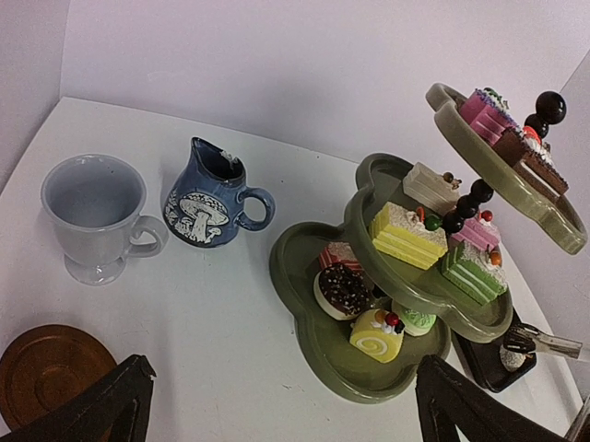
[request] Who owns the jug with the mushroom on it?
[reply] The photo can't tell me that.
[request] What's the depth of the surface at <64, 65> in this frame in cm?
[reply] I'd say 38.7 cm.
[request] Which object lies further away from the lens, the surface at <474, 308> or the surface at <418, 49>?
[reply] The surface at <418, 49> is more distant.
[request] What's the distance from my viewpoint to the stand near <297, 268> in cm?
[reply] About 37.5 cm.
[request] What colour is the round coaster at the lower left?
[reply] The round coaster is brown.
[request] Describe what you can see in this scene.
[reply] A white table holds a pale footed cup, a blue jug with a mushroom design and a round brown coaster. On the right is a green tiered stand filled with colourful little cakes, with a dark tray and the end of a metal utensil beside it. Two dark gripper fingers show at the bottom edge.
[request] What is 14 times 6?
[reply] It's 84.
